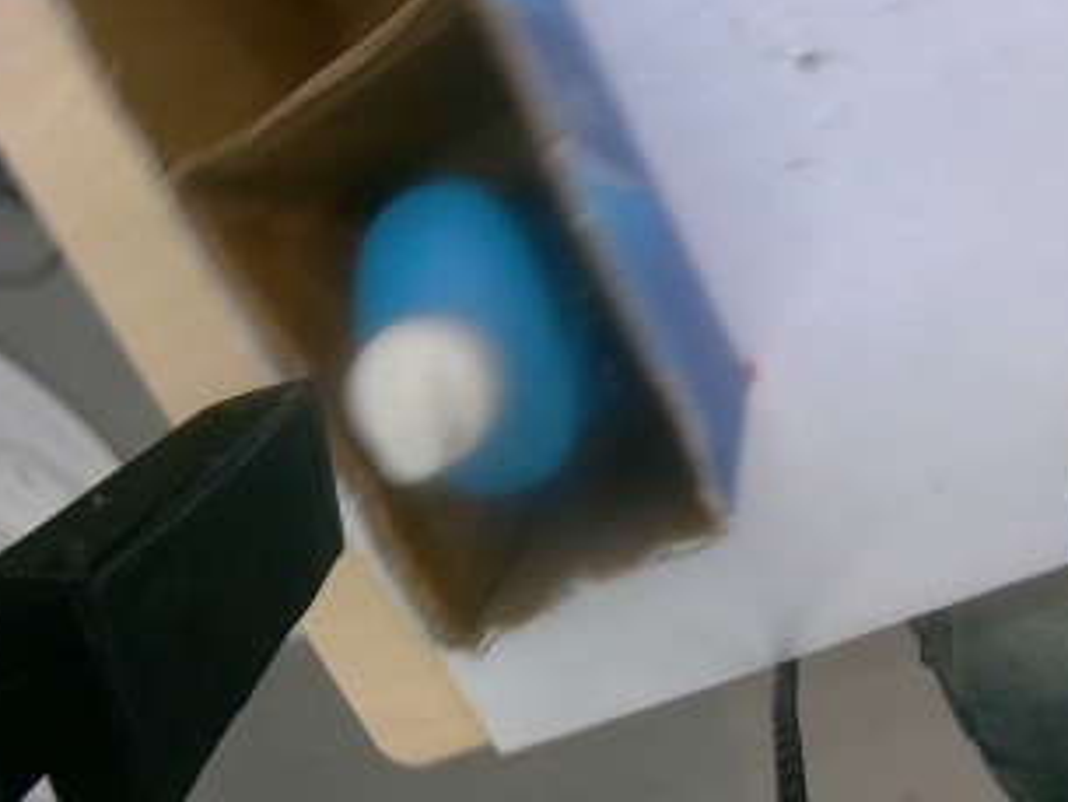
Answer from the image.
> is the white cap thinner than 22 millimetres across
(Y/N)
N
